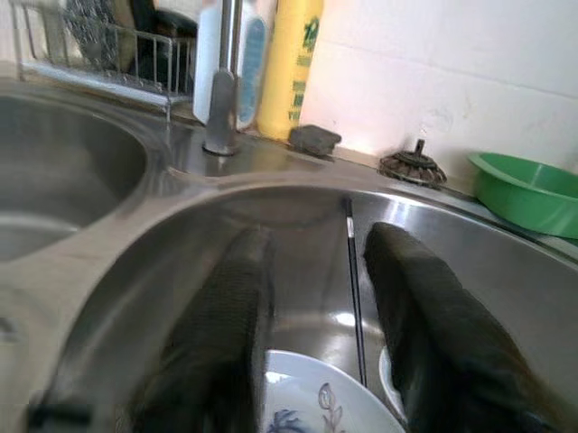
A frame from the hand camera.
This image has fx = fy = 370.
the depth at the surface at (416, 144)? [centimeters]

41.3 centimeters.

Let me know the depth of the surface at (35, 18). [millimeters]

418 millimeters.

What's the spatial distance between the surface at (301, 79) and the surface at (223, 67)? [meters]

0.102 meters.

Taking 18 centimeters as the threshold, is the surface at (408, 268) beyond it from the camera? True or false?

False.

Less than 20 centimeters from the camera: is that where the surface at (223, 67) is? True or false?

False.

